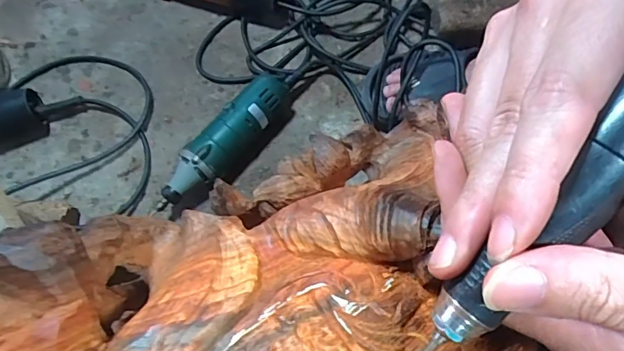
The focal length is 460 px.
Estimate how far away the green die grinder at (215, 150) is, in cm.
56.7
